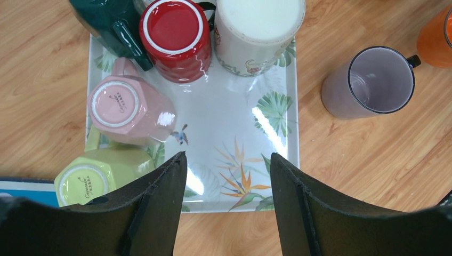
Is the green mug near (110, 166) or the red mug near (175, 26) located closer to the gripper's fingertips?
The green mug.
Based on the image, should the gripper go left or right to approach the pink mug near (132, 113)?
Left.
If the green mug near (110, 166) were picked up and set down at the floral tray near (242, 129), which way would it have moved across the image: left or right?
Right.
To get the pink mug near (132, 113) to the green mug near (110, 166), which way does it have to go in the frame: down or up?
Down.
The green mug near (110, 166) is staying where it is; to get the floral tray near (242, 129) there, must it go farther from the camera or closer to it?
Closer.
On the screen, to get to the red mug near (175, 26), which vertical direction does the floral tray near (242, 129) need to take?
Up.
